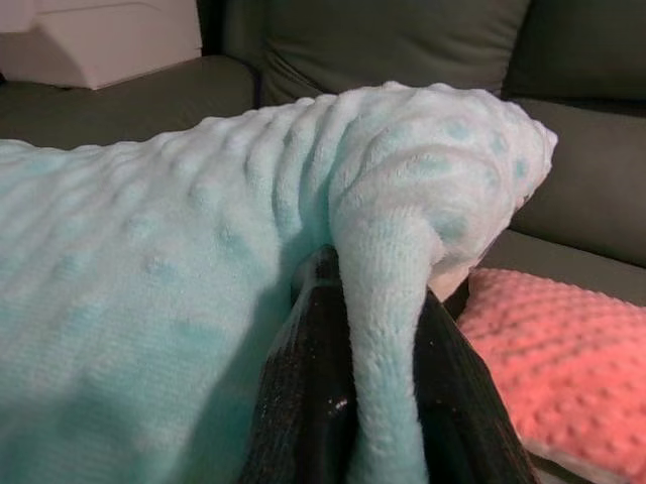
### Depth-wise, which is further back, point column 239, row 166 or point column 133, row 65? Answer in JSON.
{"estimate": "point column 133, row 65"}

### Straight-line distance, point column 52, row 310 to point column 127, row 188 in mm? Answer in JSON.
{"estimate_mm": 53}

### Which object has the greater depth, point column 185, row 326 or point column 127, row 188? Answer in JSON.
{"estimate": "point column 127, row 188"}

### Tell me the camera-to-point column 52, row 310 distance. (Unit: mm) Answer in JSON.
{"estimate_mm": 97}

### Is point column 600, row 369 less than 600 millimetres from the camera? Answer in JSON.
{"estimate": true}

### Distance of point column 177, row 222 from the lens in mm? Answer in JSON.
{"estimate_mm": 117}

